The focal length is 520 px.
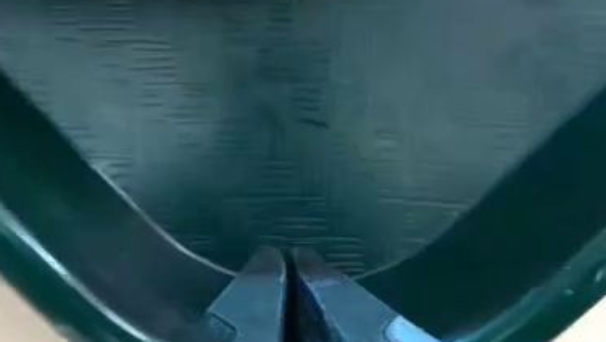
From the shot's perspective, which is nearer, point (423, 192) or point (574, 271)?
point (574, 271)

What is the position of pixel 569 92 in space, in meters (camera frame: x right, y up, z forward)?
(0.063, 0.019, 0.134)

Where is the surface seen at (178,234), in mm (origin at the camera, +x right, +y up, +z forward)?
(-31, -16, 127)

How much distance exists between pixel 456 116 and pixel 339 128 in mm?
28

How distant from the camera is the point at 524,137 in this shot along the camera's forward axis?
0.134 meters

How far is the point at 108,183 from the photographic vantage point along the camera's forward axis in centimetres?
12.6

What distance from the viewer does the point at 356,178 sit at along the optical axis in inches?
5.13

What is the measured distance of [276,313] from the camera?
7.5 centimetres

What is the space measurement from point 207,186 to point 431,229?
0.055 meters

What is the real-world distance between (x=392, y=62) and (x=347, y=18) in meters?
0.015

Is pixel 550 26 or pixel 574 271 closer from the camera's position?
pixel 574 271

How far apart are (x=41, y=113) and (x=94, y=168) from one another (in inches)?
0.72

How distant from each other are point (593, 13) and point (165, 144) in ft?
0.349

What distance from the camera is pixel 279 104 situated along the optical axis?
129 millimetres

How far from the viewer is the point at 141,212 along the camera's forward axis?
12.6 centimetres

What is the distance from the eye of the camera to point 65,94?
4.82 inches

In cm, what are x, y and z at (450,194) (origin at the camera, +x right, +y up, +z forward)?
(3.5, -0.6, 13.2)

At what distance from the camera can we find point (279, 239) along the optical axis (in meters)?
0.128

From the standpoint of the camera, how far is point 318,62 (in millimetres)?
129

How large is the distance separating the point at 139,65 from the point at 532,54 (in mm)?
94
